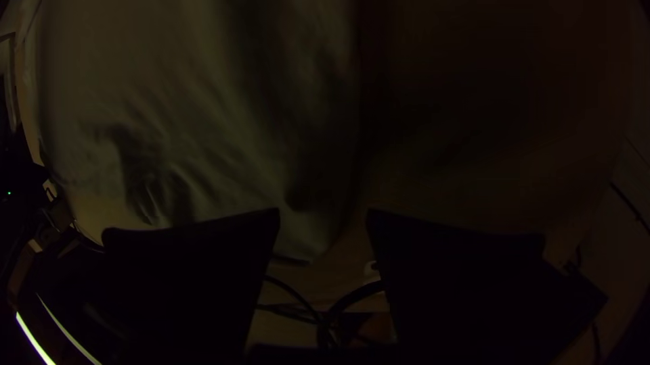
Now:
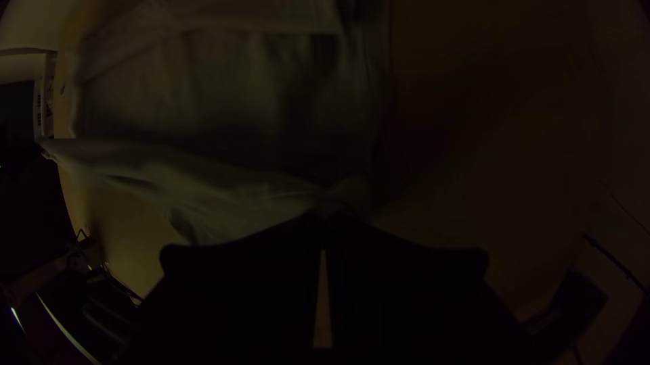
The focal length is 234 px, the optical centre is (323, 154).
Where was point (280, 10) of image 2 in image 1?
out of view
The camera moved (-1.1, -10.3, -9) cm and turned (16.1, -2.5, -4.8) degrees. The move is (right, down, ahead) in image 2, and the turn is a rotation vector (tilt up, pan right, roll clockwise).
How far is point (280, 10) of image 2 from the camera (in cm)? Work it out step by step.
Match in image 1: out of view, so can't triangulate
Depth ~ 14.7 cm
